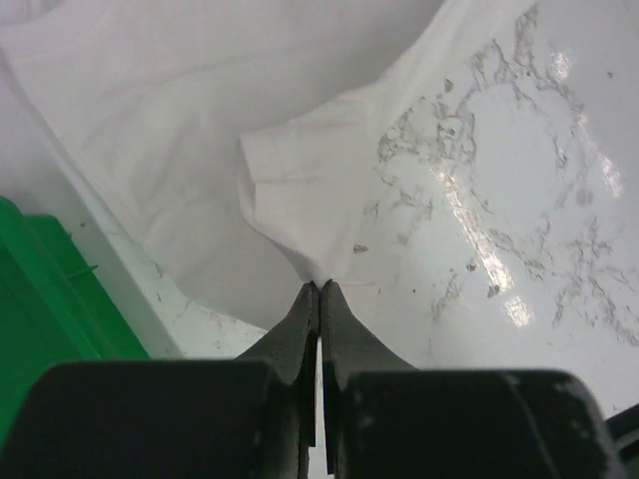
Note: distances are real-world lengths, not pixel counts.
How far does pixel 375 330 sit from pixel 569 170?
17.9cm

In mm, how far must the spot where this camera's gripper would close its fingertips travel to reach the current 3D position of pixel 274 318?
142

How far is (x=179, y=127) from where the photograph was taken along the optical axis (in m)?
0.26

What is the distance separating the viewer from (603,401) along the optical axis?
301mm

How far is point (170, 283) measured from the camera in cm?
27.9

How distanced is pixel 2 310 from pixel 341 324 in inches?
11.65

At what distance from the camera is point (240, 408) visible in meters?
0.03

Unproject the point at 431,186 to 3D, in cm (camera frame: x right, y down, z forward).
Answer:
(7.5, -3.9, 27.4)

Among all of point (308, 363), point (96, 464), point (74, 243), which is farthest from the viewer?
point (74, 243)

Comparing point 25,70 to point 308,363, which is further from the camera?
point 25,70

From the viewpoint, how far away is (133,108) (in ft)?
0.85

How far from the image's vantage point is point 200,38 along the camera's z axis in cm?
25.4

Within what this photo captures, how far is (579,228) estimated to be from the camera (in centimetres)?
28.1

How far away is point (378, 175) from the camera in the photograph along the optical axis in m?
0.27

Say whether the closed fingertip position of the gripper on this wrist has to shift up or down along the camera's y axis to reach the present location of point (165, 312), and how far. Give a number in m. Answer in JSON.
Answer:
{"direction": "down", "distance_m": 0.033}

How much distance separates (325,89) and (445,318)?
0.604ft

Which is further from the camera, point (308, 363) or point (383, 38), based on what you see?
point (383, 38)

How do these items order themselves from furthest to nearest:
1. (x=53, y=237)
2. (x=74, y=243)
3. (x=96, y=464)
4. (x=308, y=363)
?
(x=74, y=243), (x=53, y=237), (x=308, y=363), (x=96, y=464)

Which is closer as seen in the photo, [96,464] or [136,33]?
[96,464]

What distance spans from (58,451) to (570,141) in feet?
1.05

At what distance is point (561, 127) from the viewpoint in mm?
270

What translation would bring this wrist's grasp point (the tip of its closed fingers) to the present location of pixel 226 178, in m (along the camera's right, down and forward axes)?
(-0.067, -0.062, 0.120)

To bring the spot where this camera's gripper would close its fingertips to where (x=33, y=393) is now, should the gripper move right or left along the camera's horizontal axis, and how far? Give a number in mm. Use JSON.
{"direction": "left", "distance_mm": 23}

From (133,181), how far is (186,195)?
3.7cm

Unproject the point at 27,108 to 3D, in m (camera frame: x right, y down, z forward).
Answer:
(-0.200, -0.090, 0.260)

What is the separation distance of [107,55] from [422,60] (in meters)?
0.21

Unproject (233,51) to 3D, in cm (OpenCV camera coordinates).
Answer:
(-6.1, -12.6, 25.7)
